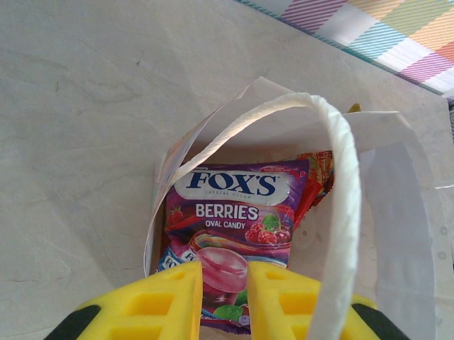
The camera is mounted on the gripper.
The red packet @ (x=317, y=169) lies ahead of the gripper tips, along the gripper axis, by 16.1 cm.
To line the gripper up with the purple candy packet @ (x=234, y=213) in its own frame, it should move 0.9 cm to the right and 5.5 cm down.
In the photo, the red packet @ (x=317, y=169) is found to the right of the gripper.
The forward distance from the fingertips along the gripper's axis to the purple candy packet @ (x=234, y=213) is 11.6 cm.
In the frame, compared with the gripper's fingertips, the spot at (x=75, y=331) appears lower.
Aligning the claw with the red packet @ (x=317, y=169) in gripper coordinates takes 8.6 cm to the right and 3.8 cm down.
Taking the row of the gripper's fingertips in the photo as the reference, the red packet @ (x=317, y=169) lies above it.
